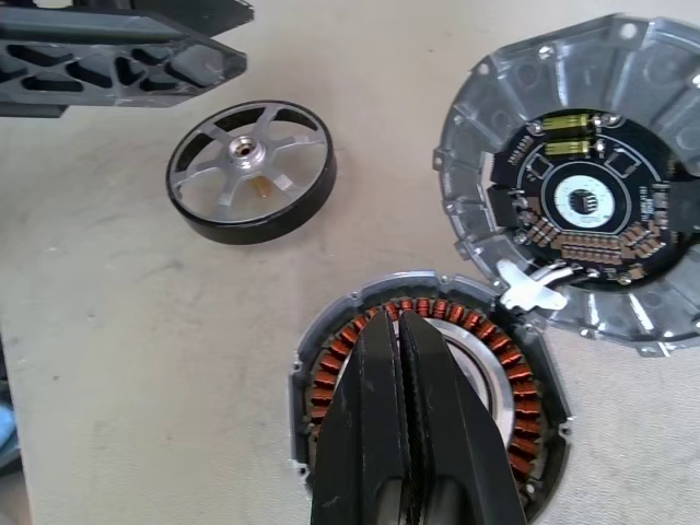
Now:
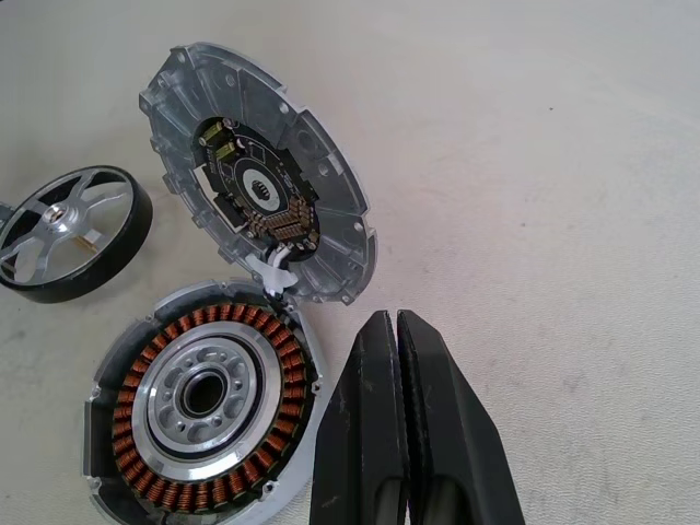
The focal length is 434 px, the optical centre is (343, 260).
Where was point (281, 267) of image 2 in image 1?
[550, 286]
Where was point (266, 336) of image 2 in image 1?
[491, 349]
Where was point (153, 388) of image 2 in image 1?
hidden
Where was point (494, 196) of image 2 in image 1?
out of view
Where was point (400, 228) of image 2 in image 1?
hidden
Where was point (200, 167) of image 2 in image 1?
[495, 152]
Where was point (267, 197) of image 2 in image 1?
[588, 211]
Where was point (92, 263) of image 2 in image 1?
[281, 213]
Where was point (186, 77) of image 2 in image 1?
[589, 53]
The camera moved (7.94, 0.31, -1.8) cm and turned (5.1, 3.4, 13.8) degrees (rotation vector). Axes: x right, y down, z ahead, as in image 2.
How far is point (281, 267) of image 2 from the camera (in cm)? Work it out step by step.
Match in image 1: (550, 286)
Lens distortion: small
Corrected for the turn = (550, 286) rotated by (-5.1, -3.4, -13.8) degrees = (525, 277)
Parallax in x = 525 - 281 = 244 px
Pixels from centre = 525 - 343 = 182 px
Depth = (focal length * move right - pixels from centre * move ahead) / parallax = (434 * 7.94 - 182 * (-1.8)) / 244 = (3445.96 - (-327.6)) / 244 = 3773.56 / 244 = 15.5 cm
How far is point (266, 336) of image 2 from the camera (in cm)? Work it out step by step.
Match in image 1: (491, 349)
Lens distortion: small
Corrected for the turn = (491, 349) rotated by (-5.1, -3.4, -13.8) degrees = (487, 352)
Parallax in x = 487 - 266 = 221 px
Pixels from centre = 487 - 343 = 144 px
Depth = (focal length * move right - pixels from centre * move ahead) / parallax = (434 * 7.94 - 144 * (-1.8)) / 221 = (3445.96 - (-259.2)) / 221 = 3705.16 / 221 = 16.8 cm
